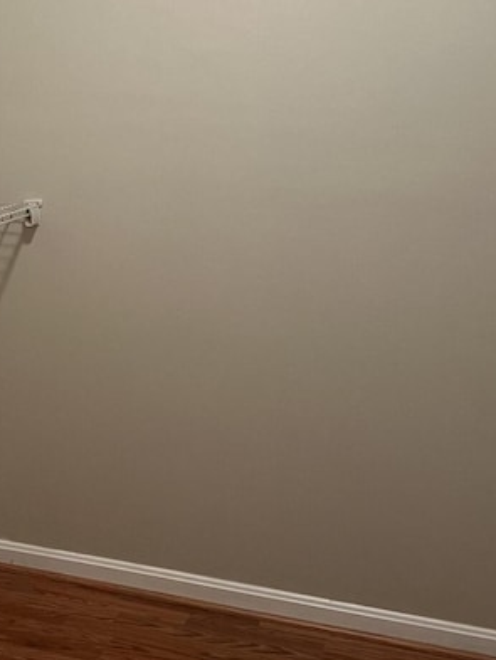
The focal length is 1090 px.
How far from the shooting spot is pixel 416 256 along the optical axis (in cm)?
260

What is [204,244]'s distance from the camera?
2.71 metres

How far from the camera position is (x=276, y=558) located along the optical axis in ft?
9.36

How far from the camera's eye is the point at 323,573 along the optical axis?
9.28ft

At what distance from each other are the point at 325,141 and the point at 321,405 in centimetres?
65

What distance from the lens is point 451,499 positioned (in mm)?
2709

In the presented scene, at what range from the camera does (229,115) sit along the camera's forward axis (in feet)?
8.60

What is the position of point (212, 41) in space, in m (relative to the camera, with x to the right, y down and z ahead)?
(-0.08, -0.69, 2.59)

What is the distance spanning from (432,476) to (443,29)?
1.05 metres

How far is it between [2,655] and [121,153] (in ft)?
4.07

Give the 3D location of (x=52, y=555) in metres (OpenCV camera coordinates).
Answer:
(-0.53, 0.61, 2.98)

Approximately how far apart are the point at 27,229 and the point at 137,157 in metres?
0.36

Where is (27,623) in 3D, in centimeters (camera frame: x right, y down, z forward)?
(-55, 73, 273)

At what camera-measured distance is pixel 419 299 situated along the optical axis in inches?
103

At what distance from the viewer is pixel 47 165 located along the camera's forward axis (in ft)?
9.06

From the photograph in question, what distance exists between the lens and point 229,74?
102 inches

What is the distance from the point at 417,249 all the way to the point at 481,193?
0.63 ft

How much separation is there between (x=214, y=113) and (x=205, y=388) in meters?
0.70
